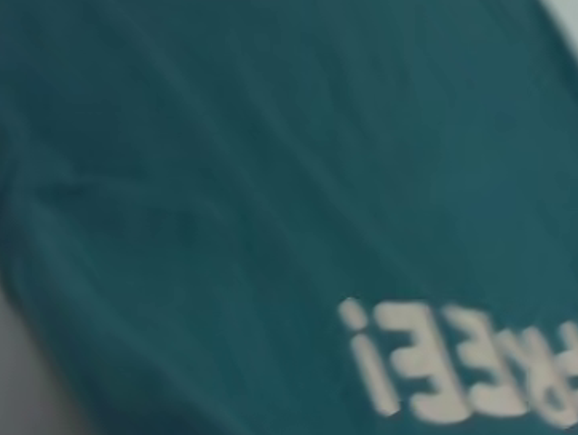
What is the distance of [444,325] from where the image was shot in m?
0.399

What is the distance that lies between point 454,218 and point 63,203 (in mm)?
214

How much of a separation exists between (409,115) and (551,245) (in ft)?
0.335

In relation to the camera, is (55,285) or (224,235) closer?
(55,285)

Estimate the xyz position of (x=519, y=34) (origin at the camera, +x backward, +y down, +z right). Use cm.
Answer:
(-65.6, -12.1, 15.3)

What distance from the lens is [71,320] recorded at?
26.8cm

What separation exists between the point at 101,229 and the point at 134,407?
0.242 feet

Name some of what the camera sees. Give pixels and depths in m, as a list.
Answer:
- shirt [294, 178]: 0.395 m

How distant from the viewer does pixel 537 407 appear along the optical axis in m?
0.406

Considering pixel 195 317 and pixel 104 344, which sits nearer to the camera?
pixel 104 344

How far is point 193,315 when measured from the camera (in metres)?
0.311

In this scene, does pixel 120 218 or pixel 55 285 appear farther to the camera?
pixel 120 218

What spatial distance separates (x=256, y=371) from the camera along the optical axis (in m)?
0.314

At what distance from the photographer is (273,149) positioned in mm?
399

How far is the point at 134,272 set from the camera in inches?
12.12

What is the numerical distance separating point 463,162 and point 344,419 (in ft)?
0.689

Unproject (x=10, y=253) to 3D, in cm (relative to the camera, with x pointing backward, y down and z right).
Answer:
(-27.9, 1.0, -7.9)

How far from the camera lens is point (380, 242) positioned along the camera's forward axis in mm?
407
